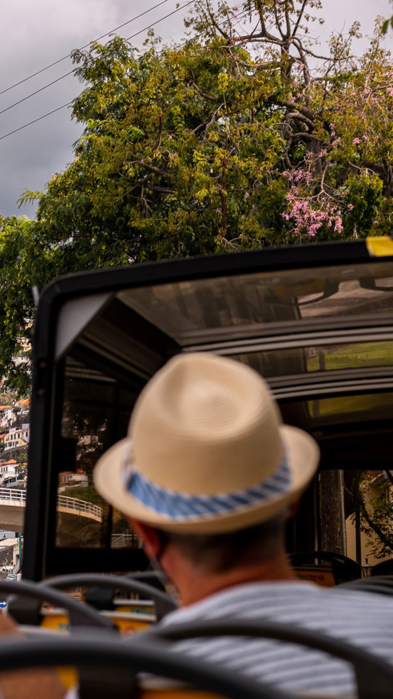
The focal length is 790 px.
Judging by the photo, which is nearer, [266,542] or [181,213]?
[266,542]

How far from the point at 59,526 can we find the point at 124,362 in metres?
1.00

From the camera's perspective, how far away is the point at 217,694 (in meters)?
0.94

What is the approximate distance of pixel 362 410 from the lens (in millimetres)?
7180

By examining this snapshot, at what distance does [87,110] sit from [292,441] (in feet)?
51.7

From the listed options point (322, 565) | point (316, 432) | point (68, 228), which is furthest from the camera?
point (68, 228)

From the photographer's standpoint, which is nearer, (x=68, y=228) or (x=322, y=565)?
(x=322, y=565)

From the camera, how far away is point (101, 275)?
9.77ft

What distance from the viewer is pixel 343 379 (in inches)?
241

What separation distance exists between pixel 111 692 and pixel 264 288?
8.08ft

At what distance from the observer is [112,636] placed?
62.2 inches

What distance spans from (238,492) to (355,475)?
10947mm

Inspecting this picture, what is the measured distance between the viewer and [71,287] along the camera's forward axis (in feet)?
9.89

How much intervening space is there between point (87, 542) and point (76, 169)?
43.6ft

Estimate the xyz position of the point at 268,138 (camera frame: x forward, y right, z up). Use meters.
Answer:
(13.59, 1.24, 3.60)

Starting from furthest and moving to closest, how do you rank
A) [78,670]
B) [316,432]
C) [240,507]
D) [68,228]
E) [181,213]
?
[68,228] → [181,213] → [316,432] → [240,507] → [78,670]

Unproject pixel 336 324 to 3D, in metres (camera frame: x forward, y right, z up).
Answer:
(4.37, 0.77, 0.14)

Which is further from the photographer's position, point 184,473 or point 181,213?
point 181,213

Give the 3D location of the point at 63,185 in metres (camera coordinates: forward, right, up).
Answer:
(16.28, -2.72, 3.37)

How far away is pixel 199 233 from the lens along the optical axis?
1423cm

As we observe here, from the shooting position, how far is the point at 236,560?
4.28 feet

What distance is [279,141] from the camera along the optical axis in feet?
44.9

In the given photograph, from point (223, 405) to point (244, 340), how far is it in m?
3.11
